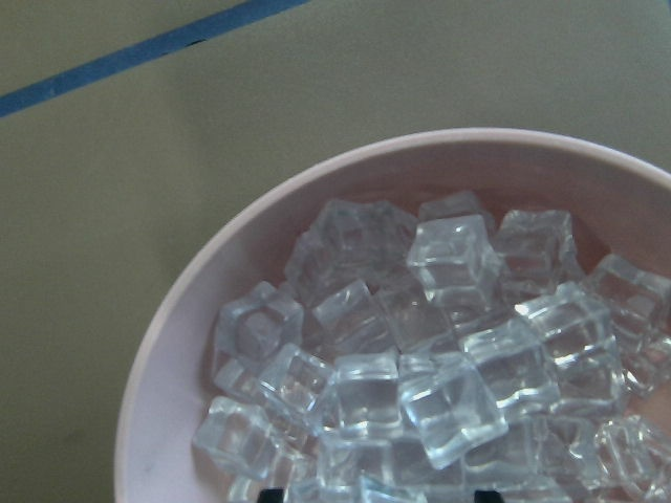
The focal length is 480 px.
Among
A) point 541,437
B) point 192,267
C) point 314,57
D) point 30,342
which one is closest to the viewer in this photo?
point 192,267

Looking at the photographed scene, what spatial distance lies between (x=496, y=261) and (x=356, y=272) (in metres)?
0.048

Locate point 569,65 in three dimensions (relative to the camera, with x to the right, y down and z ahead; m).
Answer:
(0.104, -0.082, 0.215)

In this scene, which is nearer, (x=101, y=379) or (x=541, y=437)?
(x=541, y=437)

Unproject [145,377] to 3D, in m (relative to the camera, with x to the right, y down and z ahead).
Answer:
(-0.056, 0.037, 0.141)

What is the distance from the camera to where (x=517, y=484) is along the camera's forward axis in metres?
0.166

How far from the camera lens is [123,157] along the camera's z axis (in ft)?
0.788

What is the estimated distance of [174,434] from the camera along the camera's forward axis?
16.4cm

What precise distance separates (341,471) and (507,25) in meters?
0.199

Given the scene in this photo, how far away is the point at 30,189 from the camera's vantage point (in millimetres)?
246

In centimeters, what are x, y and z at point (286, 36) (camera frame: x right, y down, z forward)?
(-2.4, -10.1, 22.9)

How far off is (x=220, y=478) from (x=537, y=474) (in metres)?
0.115

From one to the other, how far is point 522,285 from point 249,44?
0.166 meters

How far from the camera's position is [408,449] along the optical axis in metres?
0.166

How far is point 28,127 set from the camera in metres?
0.245

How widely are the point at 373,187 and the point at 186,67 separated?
136 mm

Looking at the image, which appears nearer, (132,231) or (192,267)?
(192,267)

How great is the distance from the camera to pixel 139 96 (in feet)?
0.780

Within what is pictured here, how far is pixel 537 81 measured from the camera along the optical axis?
0.217 meters

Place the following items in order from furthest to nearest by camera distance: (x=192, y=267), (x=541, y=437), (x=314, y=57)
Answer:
(x=314, y=57) → (x=541, y=437) → (x=192, y=267)

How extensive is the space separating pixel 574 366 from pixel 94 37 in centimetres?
25.8

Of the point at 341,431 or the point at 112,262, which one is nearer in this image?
the point at 341,431

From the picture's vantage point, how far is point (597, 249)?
0.169m
